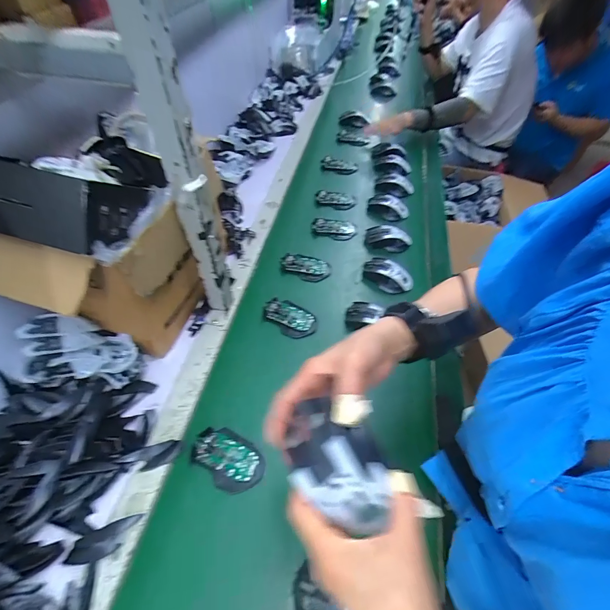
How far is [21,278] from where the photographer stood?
16.55 inches

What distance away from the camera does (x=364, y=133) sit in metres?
1.184

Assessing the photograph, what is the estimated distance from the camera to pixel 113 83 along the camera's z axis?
42.8cm

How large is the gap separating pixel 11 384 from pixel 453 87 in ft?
5.770

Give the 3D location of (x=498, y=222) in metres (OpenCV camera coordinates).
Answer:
(0.686, -0.292, 1.177)

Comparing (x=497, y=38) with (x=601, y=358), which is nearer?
(x=601, y=358)

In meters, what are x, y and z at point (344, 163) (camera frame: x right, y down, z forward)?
(0.128, -0.457, 1.071)

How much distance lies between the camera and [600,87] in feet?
4.949

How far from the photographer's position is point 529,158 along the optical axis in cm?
165.0

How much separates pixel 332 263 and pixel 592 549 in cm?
66.0

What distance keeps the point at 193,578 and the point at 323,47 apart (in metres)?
1.938

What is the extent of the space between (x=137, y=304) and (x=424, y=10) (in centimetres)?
158.0

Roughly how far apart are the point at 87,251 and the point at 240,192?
2.089ft

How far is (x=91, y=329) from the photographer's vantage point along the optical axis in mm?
555

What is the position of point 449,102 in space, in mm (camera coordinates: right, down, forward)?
(481, -673, 1100)

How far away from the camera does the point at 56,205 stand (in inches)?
15.10

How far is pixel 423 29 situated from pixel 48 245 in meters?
1.647

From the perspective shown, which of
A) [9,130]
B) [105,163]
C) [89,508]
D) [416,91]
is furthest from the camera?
[416,91]

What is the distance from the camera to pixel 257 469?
1.655ft

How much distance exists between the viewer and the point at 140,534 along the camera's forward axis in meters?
0.458

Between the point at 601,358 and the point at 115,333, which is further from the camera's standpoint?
the point at 115,333

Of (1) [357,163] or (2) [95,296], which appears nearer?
(2) [95,296]

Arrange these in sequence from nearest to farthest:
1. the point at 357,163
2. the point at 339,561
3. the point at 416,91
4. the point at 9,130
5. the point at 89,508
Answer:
the point at 339,561, the point at 89,508, the point at 9,130, the point at 357,163, the point at 416,91
